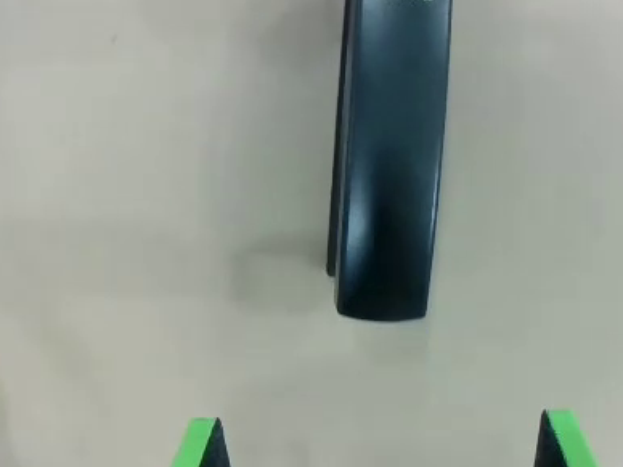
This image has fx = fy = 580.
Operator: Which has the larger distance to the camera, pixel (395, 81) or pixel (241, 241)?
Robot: Pixel (241, 241)
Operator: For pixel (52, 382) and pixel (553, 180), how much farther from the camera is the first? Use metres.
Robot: 0.039 metres
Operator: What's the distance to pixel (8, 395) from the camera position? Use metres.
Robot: 0.252 metres
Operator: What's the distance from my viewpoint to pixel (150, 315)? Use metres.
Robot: 0.234 metres
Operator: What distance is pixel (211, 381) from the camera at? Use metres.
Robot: 0.245 metres
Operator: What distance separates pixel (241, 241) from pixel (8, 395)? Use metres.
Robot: 0.147 metres
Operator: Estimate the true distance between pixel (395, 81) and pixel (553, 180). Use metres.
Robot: 0.090 metres
